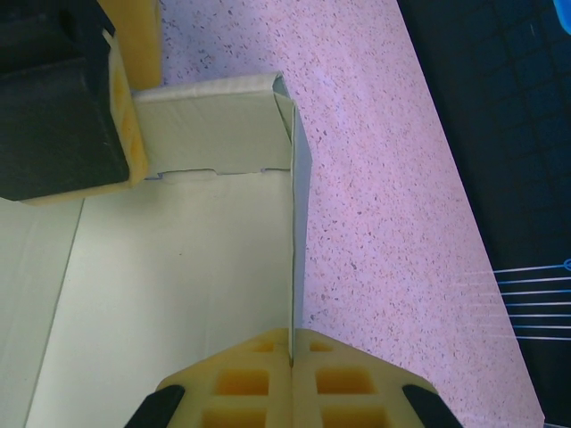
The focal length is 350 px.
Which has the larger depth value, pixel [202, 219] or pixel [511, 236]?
pixel [511, 236]
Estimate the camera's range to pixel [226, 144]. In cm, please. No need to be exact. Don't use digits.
twelve centimetres
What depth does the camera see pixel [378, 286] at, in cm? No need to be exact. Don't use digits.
twenty-nine centimetres
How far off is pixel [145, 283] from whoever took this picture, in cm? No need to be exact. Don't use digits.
fourteen centimetres
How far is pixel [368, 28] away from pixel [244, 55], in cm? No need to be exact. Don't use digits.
twenty centimetres
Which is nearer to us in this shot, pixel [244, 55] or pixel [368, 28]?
pixel [244, 55]
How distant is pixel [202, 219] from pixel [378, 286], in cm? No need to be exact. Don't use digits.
twenty centimetres
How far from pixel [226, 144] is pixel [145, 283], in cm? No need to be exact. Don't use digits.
seven centimetres
